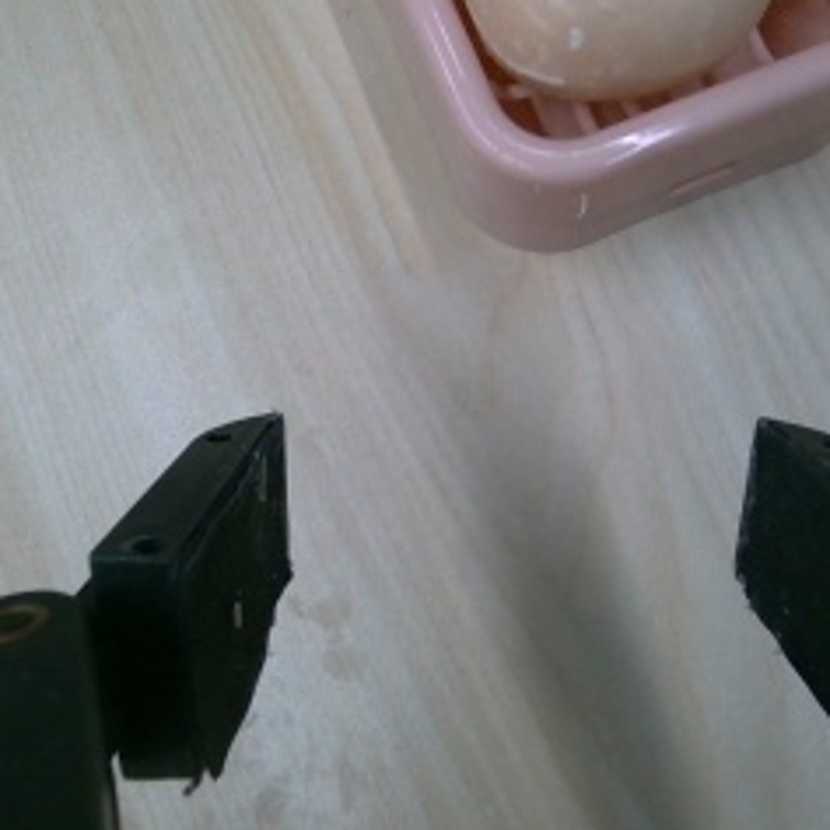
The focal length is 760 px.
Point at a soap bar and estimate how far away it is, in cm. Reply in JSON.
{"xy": [593, 43], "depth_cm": 12.4}
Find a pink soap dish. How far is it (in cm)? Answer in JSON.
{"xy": [569, 169], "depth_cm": 12.8}
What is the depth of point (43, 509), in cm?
16.3
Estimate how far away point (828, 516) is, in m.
0.080
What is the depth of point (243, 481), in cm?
8.2
